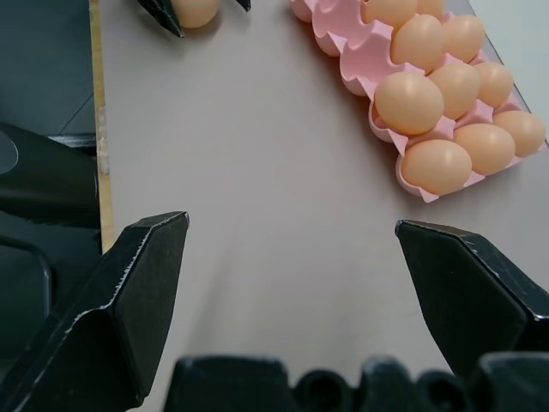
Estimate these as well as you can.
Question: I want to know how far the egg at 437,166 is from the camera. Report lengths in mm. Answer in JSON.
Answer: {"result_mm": 219}

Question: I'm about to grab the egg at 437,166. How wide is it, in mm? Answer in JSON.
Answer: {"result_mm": 43}

